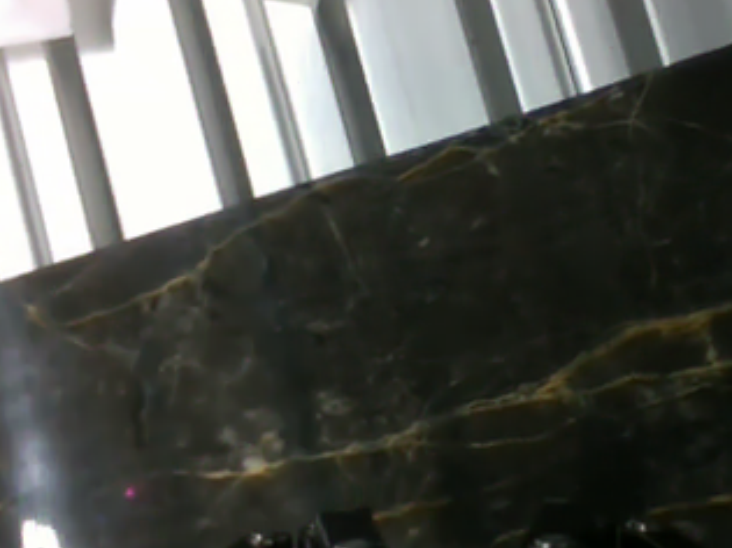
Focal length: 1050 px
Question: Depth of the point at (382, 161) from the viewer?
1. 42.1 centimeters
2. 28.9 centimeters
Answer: 2. 28.9 centimeters

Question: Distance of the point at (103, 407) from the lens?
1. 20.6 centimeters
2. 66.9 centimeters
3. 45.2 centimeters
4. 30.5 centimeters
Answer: 4. 30.5 centimeters

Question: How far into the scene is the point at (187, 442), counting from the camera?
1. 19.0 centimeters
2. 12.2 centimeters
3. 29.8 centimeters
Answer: 3. 29.8 centimeters

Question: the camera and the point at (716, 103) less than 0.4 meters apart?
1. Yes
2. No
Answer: 1. Yes

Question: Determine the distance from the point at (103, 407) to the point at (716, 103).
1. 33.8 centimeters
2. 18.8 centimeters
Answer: 2. 18.8 centimeters

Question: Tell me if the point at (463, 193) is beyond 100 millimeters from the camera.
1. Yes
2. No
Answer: 1. Yes

